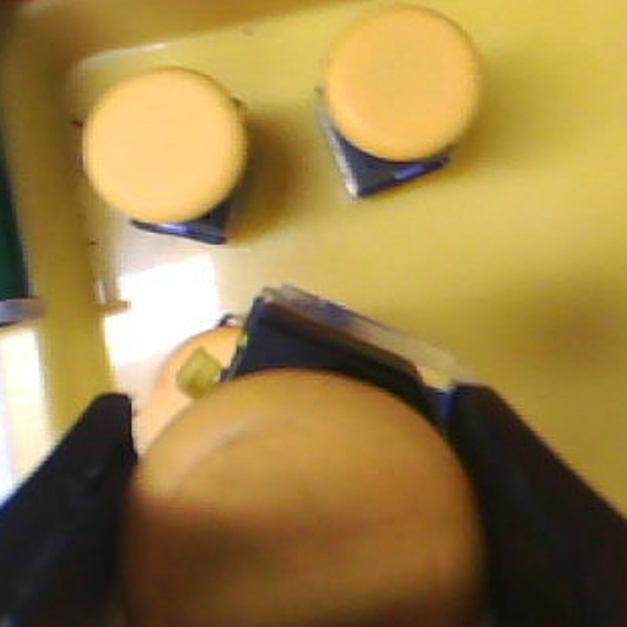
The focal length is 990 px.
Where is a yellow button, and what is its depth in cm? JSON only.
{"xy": [403, 73], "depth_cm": 23.7}
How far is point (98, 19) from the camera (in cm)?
30.0
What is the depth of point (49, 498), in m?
0.088
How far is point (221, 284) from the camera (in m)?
0.307
